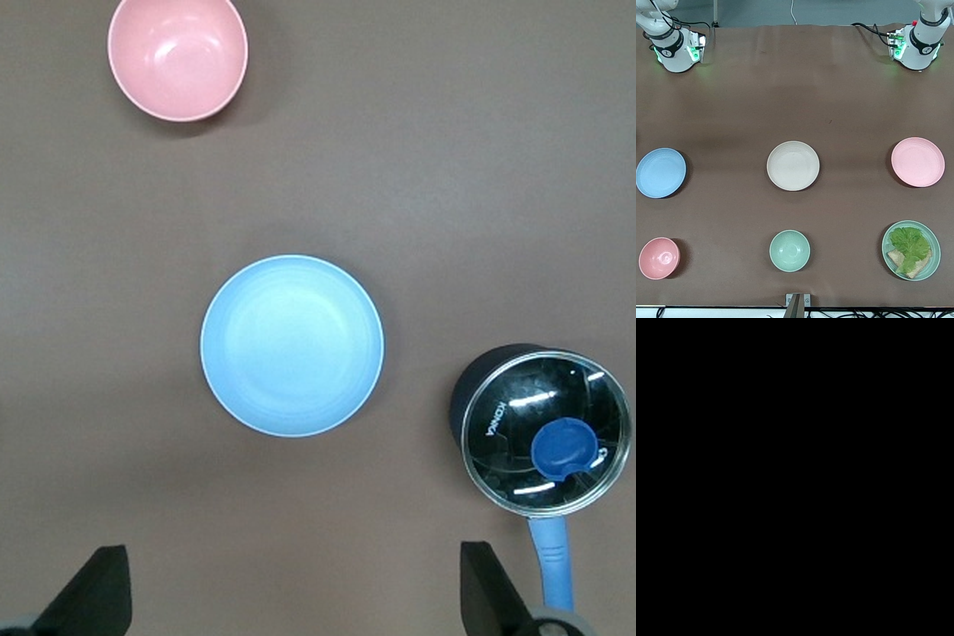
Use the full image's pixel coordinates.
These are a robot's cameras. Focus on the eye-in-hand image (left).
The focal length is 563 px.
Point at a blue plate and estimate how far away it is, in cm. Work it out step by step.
Location: (292, 345)
Opposite edges: (200, 345), (385, 345)
Apparent size = 385 - 200 = 185 px
True size: about 19.9 cm
Distance = focal length * true size / apparent size = 563 * 19.9 / 185 = 60.6 cm
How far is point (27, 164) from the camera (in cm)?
61.0
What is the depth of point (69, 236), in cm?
62.0
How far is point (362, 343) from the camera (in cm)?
61.9
